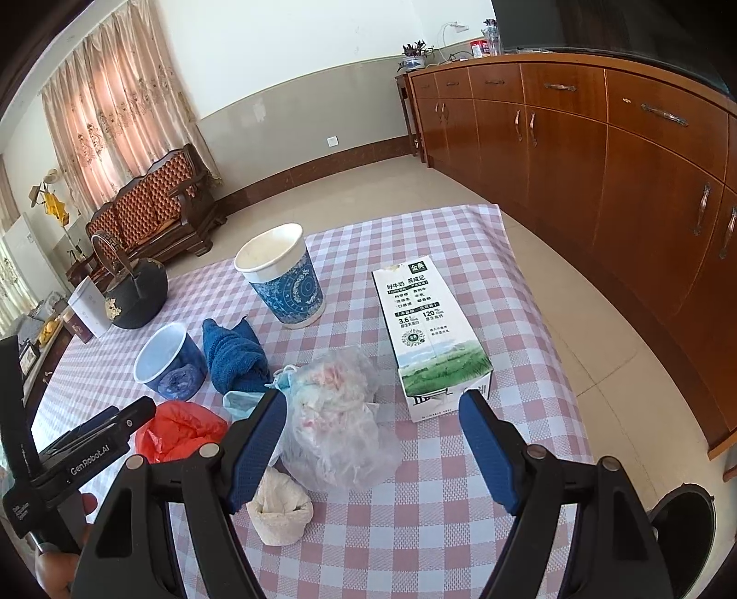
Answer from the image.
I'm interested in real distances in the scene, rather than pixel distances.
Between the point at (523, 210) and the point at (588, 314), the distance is 56.2 cm.
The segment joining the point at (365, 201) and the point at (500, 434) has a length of 174.4 cm.
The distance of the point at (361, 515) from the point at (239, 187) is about 267.7 cm.
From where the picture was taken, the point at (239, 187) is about 216.3 cm away.
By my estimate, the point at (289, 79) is 160.6 cm from the camera.
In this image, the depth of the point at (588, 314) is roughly 69.1 cm.
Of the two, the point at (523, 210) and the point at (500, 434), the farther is the point at (523, 210).
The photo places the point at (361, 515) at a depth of 14.0 cm.
